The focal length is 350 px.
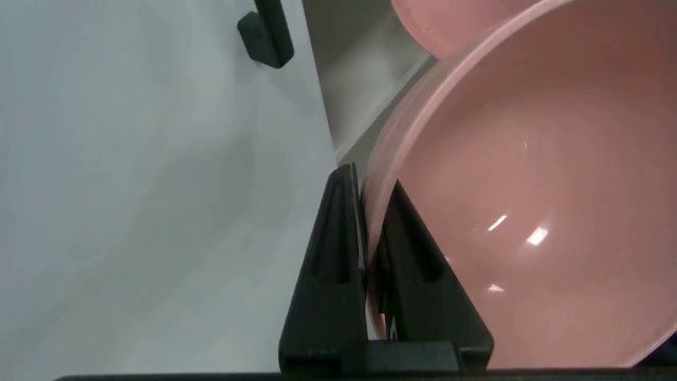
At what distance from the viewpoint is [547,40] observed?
118 millimetres

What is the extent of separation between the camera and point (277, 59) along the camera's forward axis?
0.18 metres

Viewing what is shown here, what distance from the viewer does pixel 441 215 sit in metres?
0.16

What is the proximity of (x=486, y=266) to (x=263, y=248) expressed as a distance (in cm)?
20.4

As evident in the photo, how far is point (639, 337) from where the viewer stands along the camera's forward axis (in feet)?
0.47

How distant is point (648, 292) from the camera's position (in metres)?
0.15

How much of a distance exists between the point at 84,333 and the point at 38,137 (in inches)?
4.62

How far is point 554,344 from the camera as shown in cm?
15.1

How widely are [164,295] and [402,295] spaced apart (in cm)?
20.2

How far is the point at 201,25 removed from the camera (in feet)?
0.51

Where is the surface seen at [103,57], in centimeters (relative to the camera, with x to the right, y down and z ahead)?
(-8.7, -5.1, 12.9)

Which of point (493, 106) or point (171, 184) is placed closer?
point (493, 106)

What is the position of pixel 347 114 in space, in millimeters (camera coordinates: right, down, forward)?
(12, -90, 390)

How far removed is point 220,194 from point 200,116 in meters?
0.06

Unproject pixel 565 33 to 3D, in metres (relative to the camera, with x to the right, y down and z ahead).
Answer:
(0.076, -0.055, 0.116)

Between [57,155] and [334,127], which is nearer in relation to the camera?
[57,155]

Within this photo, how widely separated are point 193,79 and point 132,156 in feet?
0.15

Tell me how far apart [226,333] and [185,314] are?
0.09 m

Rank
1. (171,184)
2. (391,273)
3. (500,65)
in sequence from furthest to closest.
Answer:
(171,184) > (500,65) > (391,273)

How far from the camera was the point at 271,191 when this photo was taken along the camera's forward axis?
0.28 meters

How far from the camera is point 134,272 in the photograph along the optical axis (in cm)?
19.6

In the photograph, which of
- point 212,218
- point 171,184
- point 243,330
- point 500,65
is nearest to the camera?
point 500,65
